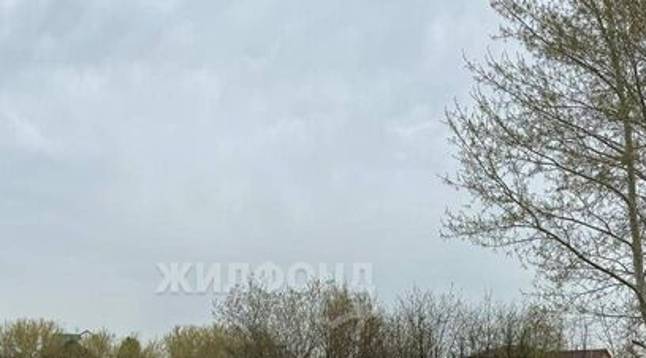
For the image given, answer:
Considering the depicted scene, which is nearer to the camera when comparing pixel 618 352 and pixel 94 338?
pixel 618 352

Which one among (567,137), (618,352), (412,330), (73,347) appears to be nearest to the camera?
(567,137)

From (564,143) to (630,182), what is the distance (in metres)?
1.29

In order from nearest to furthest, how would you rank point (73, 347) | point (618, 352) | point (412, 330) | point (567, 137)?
point (567, 137) < point (618, 352) < point (412, 330) < point (73, 347)

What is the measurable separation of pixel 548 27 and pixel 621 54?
116 centimetres

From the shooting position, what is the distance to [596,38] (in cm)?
1329

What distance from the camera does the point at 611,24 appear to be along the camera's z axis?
1308 centimetres

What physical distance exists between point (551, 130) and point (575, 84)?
81cm

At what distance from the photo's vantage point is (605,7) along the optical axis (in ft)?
43.4

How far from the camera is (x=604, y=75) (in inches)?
522

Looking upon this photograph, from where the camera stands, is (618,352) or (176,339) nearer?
(618,352)

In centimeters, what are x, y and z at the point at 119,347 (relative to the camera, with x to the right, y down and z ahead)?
(-1598, 1325, 6472)

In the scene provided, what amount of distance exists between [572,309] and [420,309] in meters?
7.11

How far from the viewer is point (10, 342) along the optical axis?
2346 inches

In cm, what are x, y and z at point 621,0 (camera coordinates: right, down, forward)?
(447, -267, 1302)

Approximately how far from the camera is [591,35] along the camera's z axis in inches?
525

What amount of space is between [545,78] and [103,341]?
55.8 m

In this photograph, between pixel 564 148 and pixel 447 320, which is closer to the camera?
pixel 564 148

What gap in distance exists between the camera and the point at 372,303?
72.9 ft

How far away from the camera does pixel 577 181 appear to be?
44.6 feet

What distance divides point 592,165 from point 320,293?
10.9m

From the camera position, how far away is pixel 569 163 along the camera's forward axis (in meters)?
13.5

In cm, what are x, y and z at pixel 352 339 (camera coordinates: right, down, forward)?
(72, 398, 2075)
